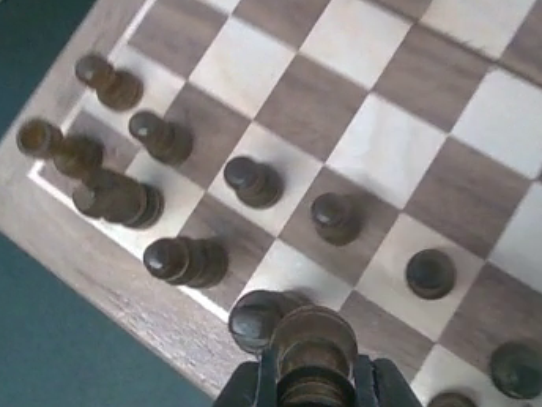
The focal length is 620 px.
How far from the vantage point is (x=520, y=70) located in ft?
0.652

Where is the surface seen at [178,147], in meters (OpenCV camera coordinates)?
(-0.032, -0.020, 0.216)

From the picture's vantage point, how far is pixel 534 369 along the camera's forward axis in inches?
6.27

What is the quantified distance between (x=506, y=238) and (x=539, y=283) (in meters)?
0.016

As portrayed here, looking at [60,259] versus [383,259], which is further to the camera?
[60,259]

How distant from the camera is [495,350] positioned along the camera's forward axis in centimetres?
18.6

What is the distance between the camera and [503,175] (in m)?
0.195

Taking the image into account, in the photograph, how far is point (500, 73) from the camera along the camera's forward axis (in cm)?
20.0

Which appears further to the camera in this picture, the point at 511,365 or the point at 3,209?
the point at 3,209

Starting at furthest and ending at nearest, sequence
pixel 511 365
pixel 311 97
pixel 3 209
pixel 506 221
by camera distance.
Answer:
1. pixel 3 209
2. pixel 311 97
3. pixel 506 221
4. pixel 511 365

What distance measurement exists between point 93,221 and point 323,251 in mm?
85

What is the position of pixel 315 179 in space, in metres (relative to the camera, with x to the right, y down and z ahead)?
(0.015, -0.008, 0.209)

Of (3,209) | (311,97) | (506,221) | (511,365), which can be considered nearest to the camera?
(511,365)

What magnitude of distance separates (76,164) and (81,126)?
2.0 cm

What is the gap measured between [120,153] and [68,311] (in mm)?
68

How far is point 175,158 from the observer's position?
21.8cm

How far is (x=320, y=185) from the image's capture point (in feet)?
0.684

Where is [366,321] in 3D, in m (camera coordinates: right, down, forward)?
(0.031, 0.037, 0.197)

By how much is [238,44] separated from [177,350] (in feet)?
0.362

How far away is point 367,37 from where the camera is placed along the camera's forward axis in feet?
0.701

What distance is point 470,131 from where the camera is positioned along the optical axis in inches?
7.85

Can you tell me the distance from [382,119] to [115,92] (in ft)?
0.312
